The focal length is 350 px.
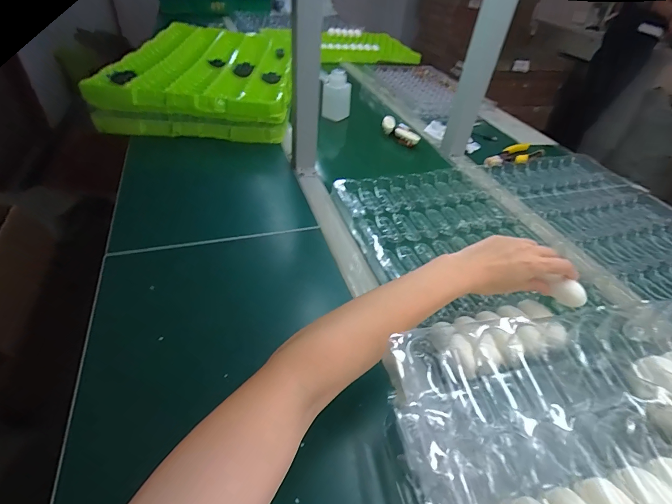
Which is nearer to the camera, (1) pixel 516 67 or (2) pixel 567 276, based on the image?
(2) pixel 567 276

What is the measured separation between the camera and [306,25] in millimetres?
526

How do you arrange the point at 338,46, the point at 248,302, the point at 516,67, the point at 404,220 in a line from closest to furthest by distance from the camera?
the point at 248,302
the point at 404,220
the point at 338,46
the point at 516,67

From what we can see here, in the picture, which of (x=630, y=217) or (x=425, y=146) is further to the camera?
(x=425, y=146)

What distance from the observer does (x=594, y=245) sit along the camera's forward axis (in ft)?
1.832

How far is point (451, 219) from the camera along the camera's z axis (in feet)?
1.942

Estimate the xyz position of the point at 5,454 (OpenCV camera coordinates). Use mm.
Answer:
(-660, 405, 702)

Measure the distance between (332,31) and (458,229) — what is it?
4.548 ft

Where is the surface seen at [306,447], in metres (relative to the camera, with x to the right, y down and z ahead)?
(-0.026, 0.174, 0.311)

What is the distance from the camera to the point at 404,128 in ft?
2.743

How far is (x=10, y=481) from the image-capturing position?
0.702 m

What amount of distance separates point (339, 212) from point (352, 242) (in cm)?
7.7

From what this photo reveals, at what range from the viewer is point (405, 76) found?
112.0 cm

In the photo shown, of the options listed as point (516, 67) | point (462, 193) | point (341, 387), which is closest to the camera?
point (341, 387)

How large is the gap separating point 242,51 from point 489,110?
77.7 cm

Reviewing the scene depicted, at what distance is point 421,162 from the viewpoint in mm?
816

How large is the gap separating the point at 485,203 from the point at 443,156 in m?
0.212

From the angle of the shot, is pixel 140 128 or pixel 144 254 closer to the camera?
pixel 144 254

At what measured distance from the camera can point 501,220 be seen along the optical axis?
0.591 meters

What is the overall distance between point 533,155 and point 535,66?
1.821 metres

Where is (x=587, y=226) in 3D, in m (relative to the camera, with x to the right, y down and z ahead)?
(0.428, -0.043, 0.598)

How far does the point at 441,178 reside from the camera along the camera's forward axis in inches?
26.43

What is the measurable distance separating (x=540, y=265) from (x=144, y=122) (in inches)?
30.96
